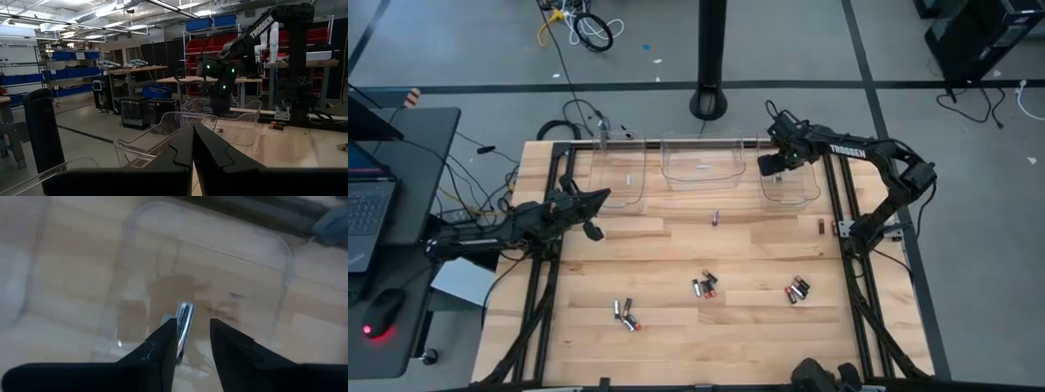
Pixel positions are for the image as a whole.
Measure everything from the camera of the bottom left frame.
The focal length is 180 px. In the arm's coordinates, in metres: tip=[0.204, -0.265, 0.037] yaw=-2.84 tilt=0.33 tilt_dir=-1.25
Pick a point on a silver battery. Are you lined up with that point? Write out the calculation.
Silver battery: at (184, 326)
Going straight down, the gripper lands at: (188, 315)
Gap right in the image ≈ -0.004 m
Gap up in the image ≈ -0.008 m
Image right, in the arm's axes = (cos(yaw), sin(yaw)) = (cos(-2.84), sin(-2.84)) = (-0.955, -0.297)
Image up, in the arm's axes = (-sin(yaw), cos(yaw)) = (0.297, -0.955)
Move = gap right × image right + gap up × image up = -0.004 × (-0.955, -0.297) + (-0.008) × (0.297, -0.955) = (0.001, 0.009) m
New position = tip + move = (0.204, -0.265) + (0.001, 0.009) = (0.205, -0.256) m
Length of the move = √(0.001² + 0.009²) = 0.009 m
Lined up (within 0.02 m)? 0.009 < 0.02, so yes
